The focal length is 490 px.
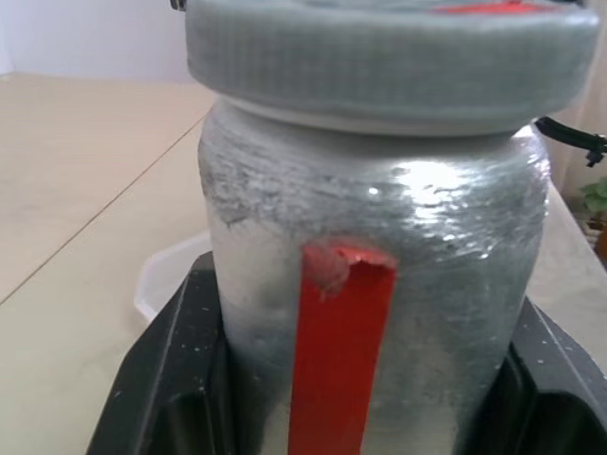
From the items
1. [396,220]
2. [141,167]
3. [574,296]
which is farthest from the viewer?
[141,167]

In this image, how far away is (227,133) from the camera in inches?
2.32

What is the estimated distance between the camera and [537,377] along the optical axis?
62 mm

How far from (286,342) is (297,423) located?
12mm

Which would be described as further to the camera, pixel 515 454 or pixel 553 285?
pixel 553 285

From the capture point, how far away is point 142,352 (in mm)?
65

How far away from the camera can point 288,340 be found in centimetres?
6.0

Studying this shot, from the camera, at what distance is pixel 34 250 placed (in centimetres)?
31.0

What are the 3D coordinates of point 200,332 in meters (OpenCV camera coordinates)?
(-0.014, 0.014, 0.066)

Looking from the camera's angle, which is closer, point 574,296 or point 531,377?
point 531,377

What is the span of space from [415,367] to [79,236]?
1.032 feet

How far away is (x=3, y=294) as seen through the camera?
270 millimetres

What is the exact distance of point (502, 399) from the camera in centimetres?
6.6

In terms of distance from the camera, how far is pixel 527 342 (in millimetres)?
68

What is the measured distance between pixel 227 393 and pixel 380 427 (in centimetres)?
2.1

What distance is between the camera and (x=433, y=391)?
2.42 inches

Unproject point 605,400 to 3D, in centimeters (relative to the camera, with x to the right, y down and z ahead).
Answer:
(3.7, 2.2, 6.0)

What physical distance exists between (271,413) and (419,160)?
39mm

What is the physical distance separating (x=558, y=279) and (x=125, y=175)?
337mm

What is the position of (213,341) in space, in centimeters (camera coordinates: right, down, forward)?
(-1.2, 1.5, 6.4)

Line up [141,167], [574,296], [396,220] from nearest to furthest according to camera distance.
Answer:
[396,220], [574,296], [141,167]

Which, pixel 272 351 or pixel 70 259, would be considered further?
pixel 70 259
